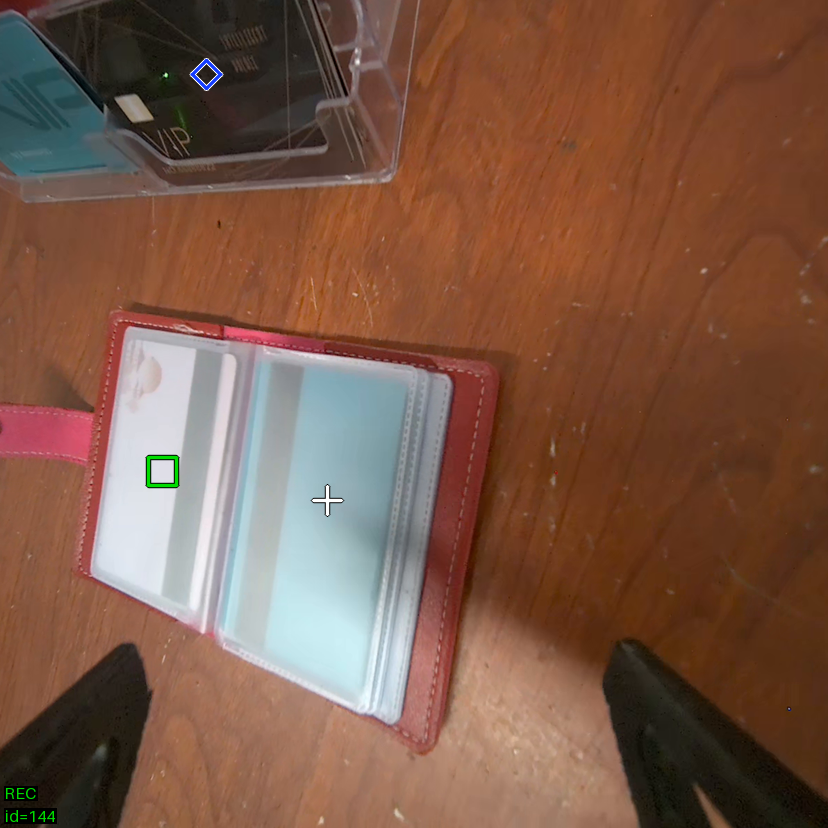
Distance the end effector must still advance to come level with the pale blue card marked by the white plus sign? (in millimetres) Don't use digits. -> Fifty-four millimetres.
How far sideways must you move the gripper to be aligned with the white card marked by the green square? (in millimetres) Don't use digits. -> Left by seventy-seven millimetres.
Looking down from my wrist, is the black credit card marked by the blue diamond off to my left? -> Yes.
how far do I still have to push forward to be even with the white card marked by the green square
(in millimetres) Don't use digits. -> Eighty-three millimetres.
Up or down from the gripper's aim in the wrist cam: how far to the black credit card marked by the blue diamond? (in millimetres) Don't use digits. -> Up by one hundred six millimetres.
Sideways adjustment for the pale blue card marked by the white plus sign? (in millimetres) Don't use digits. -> Left by thirteen millimetres.
